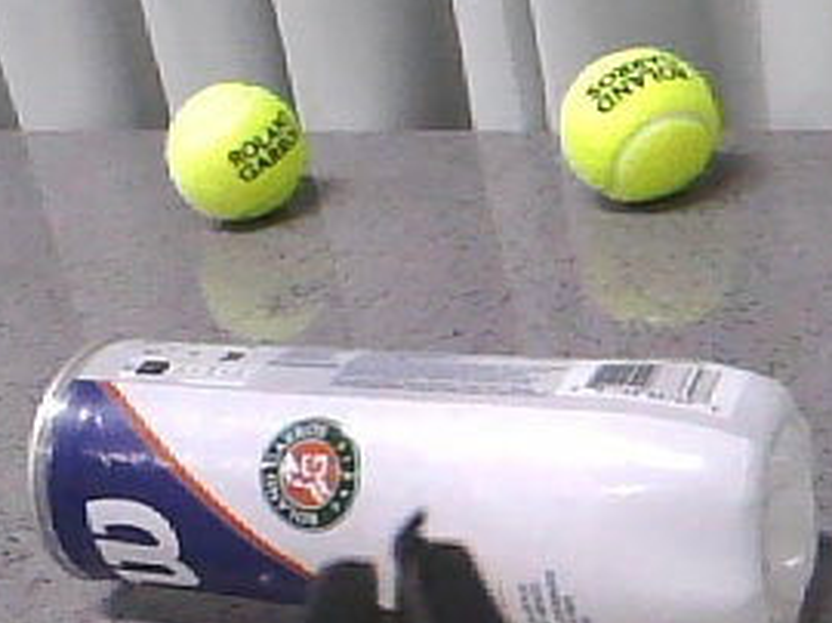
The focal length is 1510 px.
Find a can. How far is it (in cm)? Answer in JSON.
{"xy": [630, 501], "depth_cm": 35.1}
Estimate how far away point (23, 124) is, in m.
0.995
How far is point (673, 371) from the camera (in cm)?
37.4
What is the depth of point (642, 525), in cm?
35.0
